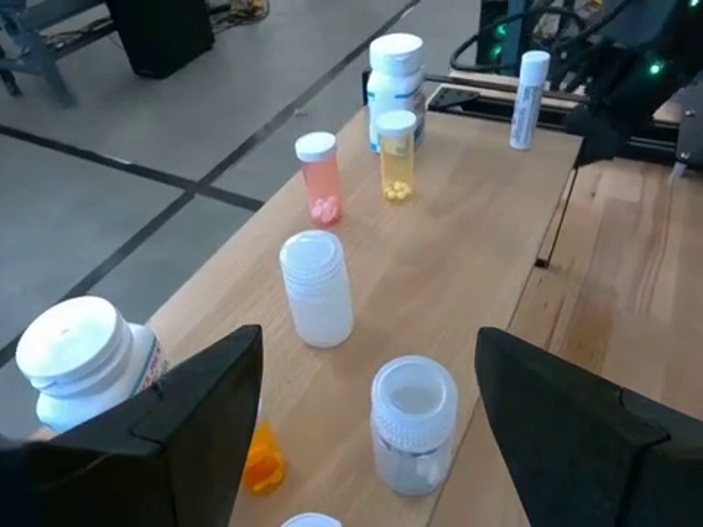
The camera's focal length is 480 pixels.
### Sorting items by how far they are from the camera, farthest first, does the white bottle at x=90, y=357 come after the orange-pink vial at x=314, y=147?
Yes

### A person stands across from the camera looking straight at it. To that person, is the white bottle at x=90, y=357 on the left or right side of the seemingly orange bottle at x=265, y=463?
Right

### If you extend the line from the white bottle at x=90, y=357 through the seemingly orange bottle at x=265, y=463 beyond the seemingly orange bottle at x=265, y=463, does it keep heading right or left horizontally?
Right

